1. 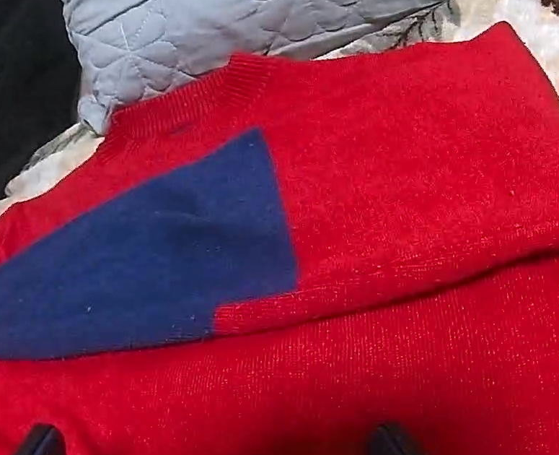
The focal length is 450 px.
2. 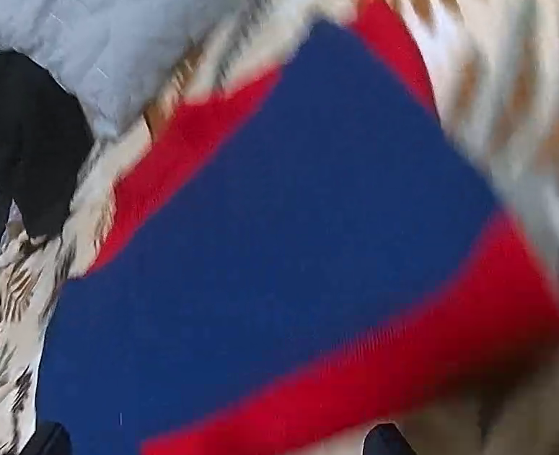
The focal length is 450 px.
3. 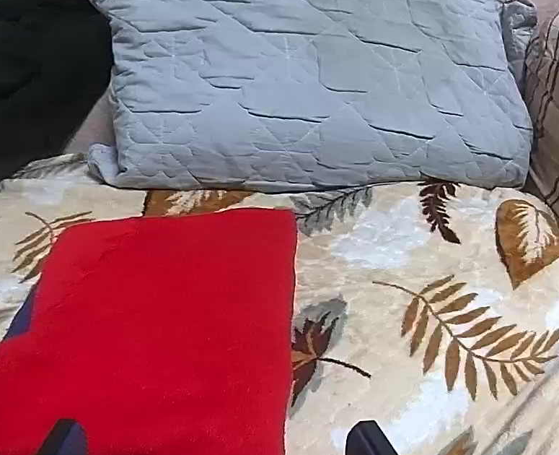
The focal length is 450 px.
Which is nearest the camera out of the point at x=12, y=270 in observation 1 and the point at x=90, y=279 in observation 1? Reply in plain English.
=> Going with the point at x=90, y=279 in observation 1.
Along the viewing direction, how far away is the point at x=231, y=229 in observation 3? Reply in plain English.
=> I'd estimate 38.7 centimeters.
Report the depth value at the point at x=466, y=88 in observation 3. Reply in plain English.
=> The depth is 54.4 centimeters.
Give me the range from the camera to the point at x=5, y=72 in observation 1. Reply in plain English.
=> Close to 44.9 centimeters.
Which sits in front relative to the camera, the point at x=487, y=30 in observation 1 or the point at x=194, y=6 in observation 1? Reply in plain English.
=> The point at x=487, y=30 in observation 1, it seems.
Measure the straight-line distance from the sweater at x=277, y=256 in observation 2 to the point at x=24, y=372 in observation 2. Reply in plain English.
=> Approximately 50.2 centimeters.
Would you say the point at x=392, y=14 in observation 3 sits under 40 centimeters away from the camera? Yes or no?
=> no
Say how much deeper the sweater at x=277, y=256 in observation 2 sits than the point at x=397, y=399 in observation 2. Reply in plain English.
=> Something like 7.9 centimeters.
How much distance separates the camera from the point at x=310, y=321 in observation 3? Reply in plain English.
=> About 35.9 centimeters from the camera.
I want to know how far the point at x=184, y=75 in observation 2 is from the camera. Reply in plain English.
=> Somewhere near 48.3 centimeters.
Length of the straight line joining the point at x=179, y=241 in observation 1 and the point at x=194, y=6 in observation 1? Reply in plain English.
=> I'd say 20.9 centimeters.
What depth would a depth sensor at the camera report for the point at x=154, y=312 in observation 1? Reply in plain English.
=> 15.8 centimeters or so.
